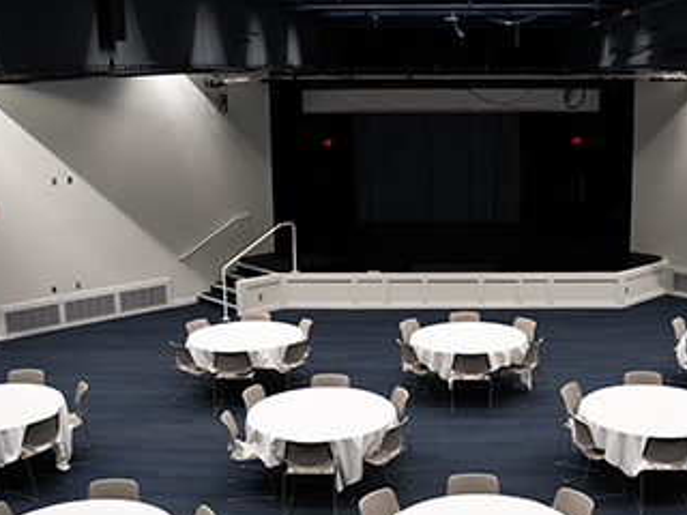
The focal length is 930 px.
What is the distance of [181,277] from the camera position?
55.0 feet

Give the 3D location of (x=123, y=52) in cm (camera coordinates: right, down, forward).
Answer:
(-234, -220, 1038)

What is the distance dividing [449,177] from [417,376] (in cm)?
1255

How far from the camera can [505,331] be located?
11480mm

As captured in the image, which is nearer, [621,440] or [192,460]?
[621,440]

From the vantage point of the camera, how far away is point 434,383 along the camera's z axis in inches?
468

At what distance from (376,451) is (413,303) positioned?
704 centimetres

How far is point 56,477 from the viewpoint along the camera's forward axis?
379 inches

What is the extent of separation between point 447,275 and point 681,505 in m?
7.45

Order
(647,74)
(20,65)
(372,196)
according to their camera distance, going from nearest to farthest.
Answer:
(20,65)
(647,74)
(372,196)

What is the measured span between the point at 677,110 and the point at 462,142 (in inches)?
319

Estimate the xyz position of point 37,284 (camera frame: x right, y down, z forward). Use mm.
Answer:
(-4638, 417, 14896)

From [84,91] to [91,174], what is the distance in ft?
4.27

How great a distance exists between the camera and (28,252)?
14.7 metres

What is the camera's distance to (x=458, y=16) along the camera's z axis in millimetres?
18488

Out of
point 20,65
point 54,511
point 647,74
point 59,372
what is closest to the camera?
point 54,511

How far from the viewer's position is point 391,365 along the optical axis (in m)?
12.5

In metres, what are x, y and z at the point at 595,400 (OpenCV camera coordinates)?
(2.48, 1.41, 8.90)

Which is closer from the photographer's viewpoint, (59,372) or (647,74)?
(59,372)

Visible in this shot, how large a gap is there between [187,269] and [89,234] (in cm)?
206

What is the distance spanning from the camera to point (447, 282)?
15.3m

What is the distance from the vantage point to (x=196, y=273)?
56.0ft
